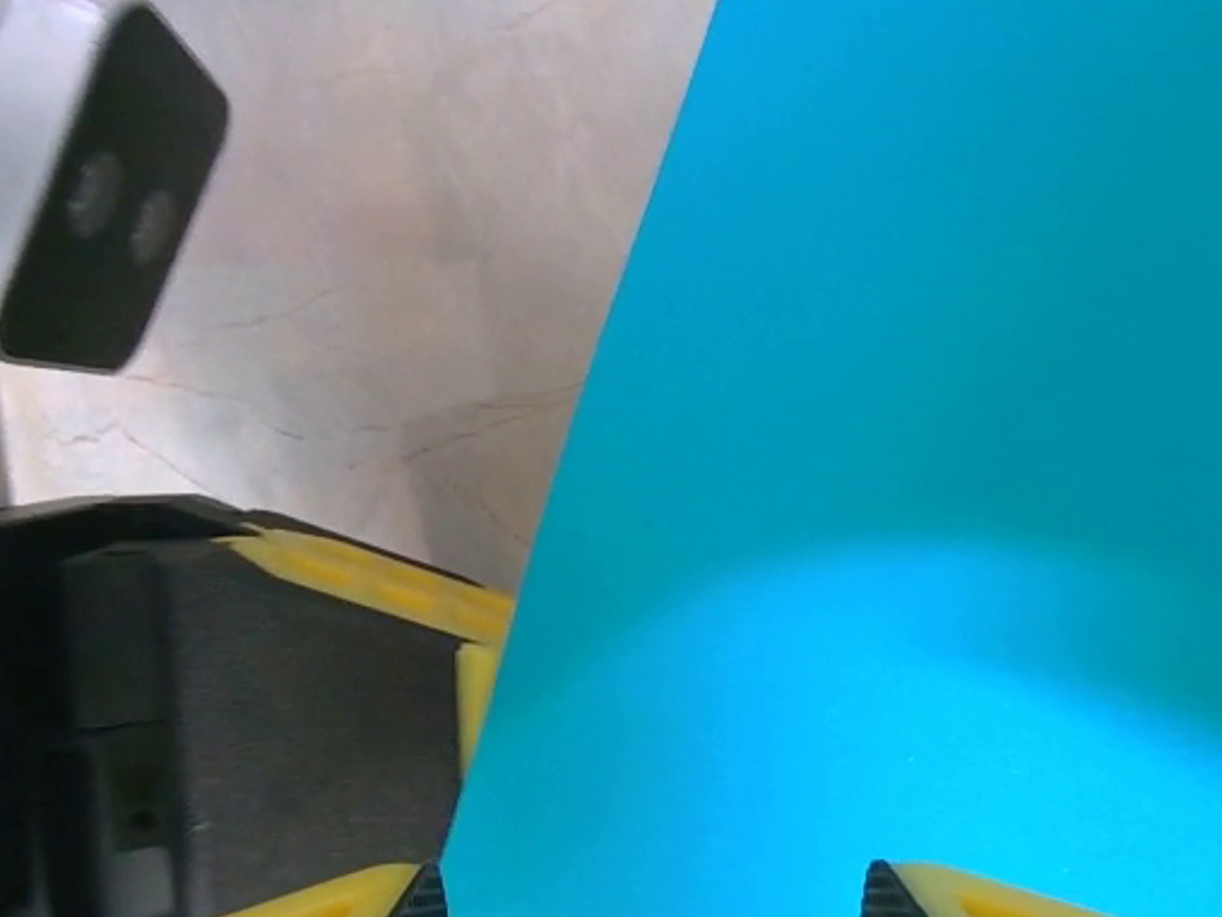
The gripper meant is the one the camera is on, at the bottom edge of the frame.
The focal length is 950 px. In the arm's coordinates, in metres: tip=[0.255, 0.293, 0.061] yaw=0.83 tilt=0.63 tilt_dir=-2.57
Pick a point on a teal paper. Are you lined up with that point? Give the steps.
Teal paper: pixel (977, 540)
Going straight down, the gripper lands at: (842, 729)
Offset right in the picture ~ 0.015 m
Offset up in the picture ~ 0.028 m
Picture right, in the arm's axes = (cos(yaw), sin(yaw)) = (cos(0.83), sin(0.83)) = (0.675, 0.738)
Picture up, in the arm's axes = (-sin(yaw), cos(yaw)) = (-0.738, 0.675)
Move = offset right * picture right + offset up * picture up = 0.015 * (0.675, 0.738) + 0.028 * (-0.738, 0.675) = (-0.011, 0.030) m
Target = tip + move = (0.255, 0.293) + (-0.011, 0.030) = (0.244, 0.323) m
Distance to move = sqrt((-0.011)**2 + 0.030**2) = 0.032 m
Lined up (within 0.02 m)? 0.032 >= 0.02, so no
